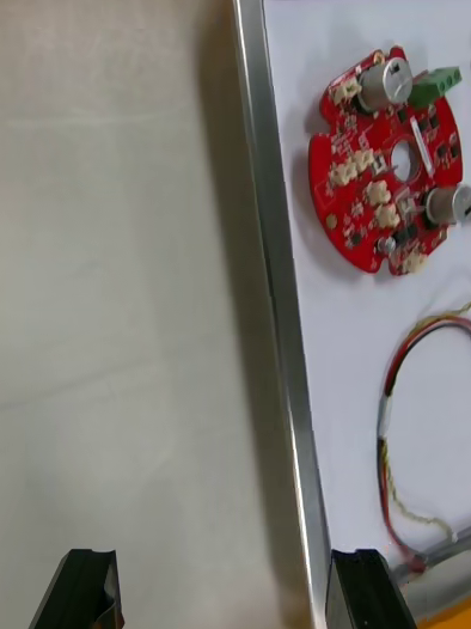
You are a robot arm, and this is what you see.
Seen from the camera, the metal tray near (280, 312) lies further off than the spot at (135, 59) by about 31 mm.
From the lens, the spot at (150, 122) is about 180 mm away.
The depth of the red circuit board near (387, 164) minus the depth of the spot at (23, 142) comes out to 57 mm.
The vector from the red circuit board near (387, 164) to the metal tray near (280, 312) has a length of 86 mm.
A straight line from the spot at (84, 464) to the spot at (23, 142) would be 127 mm long.
The z-distance from the camera to the spot at (73, 354) is 184 mm.
Looking through the camera, the spot at (84, 464) is about 195 mm away.
